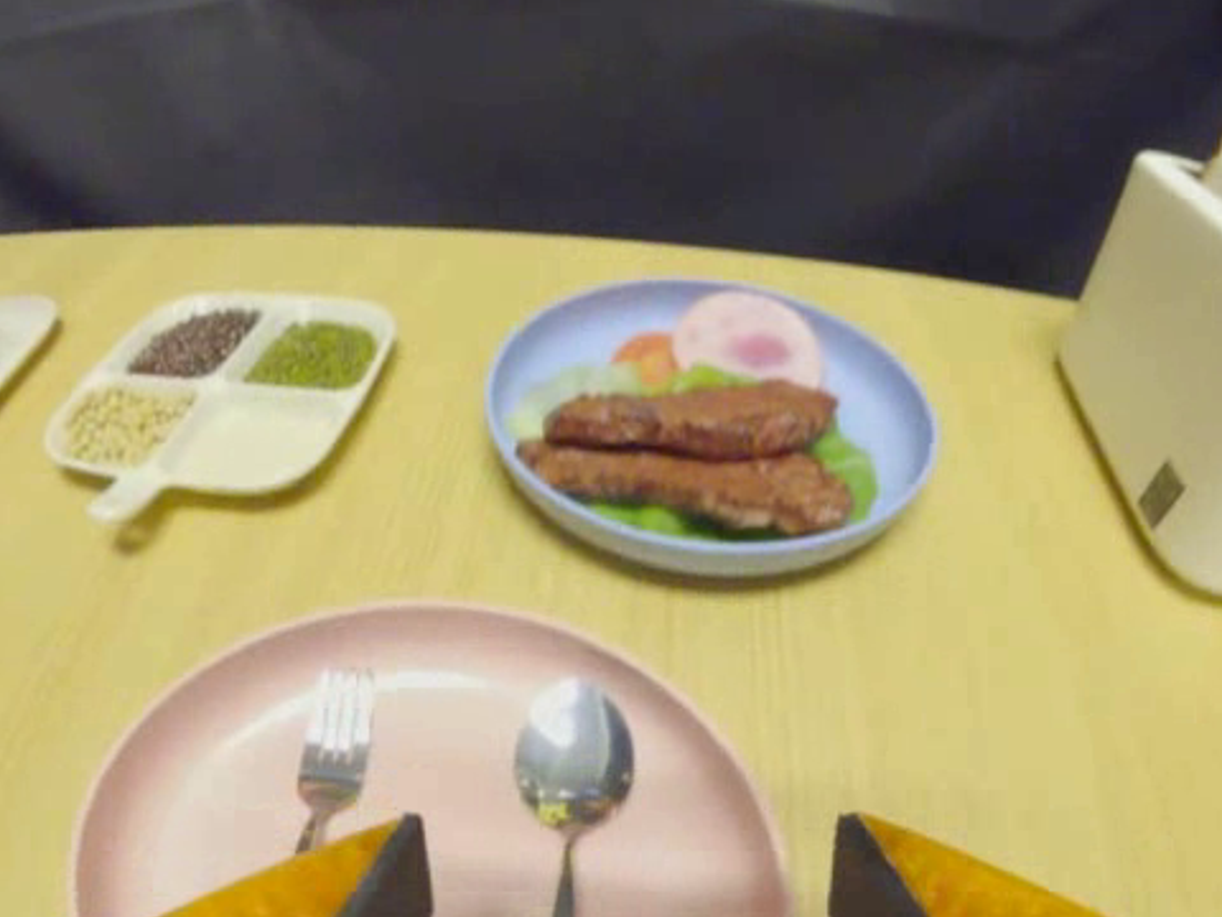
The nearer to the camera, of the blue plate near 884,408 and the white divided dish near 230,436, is the white divided dish.
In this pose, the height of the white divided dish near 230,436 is 1in.
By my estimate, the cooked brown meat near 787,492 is 12in from the camera.
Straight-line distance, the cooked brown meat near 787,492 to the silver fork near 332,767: 8in.
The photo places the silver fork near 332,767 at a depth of 9in.
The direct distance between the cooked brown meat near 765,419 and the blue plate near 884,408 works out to 4in.
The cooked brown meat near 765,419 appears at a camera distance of 13in.
